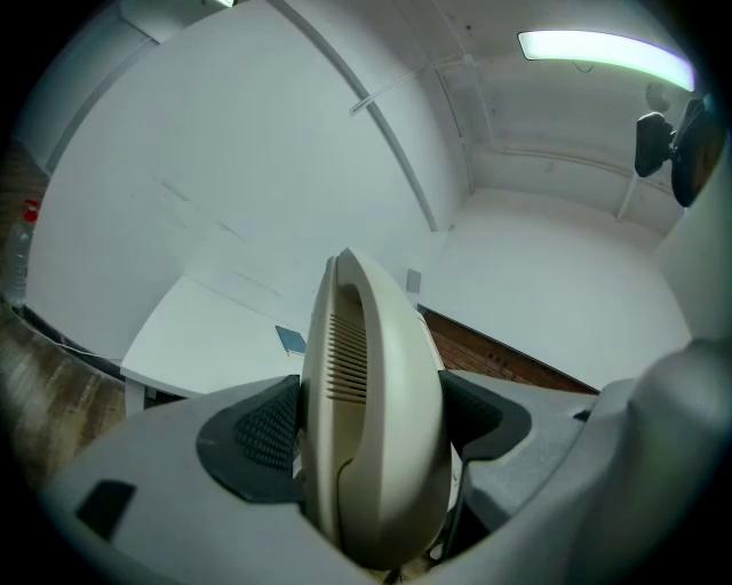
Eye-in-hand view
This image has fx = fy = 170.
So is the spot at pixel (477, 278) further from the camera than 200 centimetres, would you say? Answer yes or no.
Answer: No.
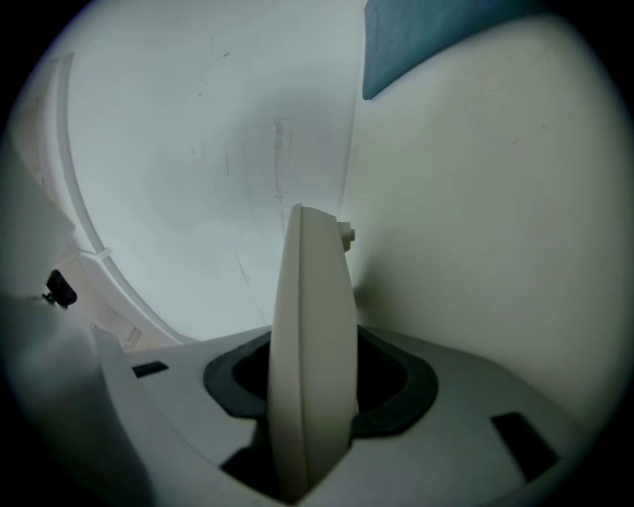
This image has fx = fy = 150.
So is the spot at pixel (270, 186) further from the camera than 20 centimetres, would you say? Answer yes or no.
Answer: Yes.
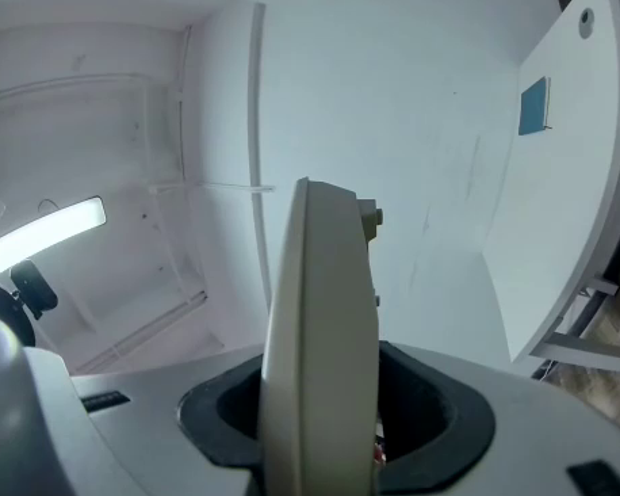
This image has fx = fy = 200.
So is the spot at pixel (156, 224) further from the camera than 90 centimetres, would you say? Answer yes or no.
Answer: Yes.
